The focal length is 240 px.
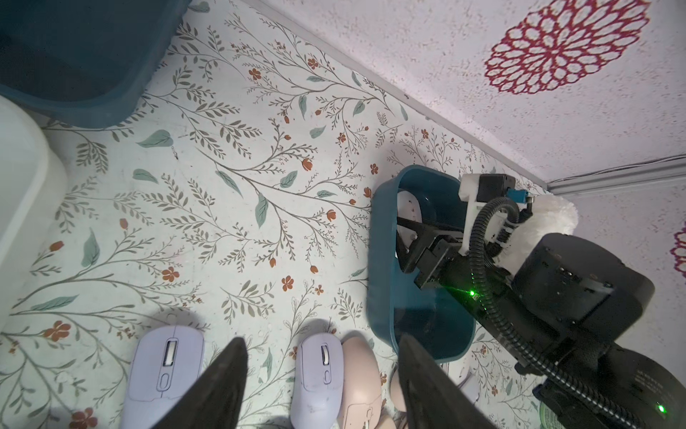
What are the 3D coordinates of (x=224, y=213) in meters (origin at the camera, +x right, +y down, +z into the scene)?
(-0.116, 0.001, 0.275)

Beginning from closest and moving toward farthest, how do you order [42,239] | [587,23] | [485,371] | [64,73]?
1. [42,239]
2. [64,73]
3. [587,23]
4. [485,371]

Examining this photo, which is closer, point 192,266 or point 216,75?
point 192,266

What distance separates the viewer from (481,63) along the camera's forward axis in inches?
15.31

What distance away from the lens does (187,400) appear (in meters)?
0.064

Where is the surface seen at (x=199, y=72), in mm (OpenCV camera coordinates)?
(-147, -154, 280)

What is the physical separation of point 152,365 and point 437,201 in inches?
16.74

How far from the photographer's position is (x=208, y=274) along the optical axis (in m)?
0.256

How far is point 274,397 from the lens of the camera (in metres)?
0.272

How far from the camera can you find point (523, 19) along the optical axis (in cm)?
32.3

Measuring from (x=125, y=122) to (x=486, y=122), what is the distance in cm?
61.0

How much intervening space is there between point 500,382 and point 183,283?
1.852ft

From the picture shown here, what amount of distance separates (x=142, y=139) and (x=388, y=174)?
0.323m

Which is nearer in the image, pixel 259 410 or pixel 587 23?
pixel 259 410

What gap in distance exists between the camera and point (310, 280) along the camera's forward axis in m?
0.309

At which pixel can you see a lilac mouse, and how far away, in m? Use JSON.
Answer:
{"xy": [319, 379], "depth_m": 0.268}

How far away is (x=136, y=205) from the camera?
0.235 meters

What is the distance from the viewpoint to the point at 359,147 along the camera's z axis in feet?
1.211
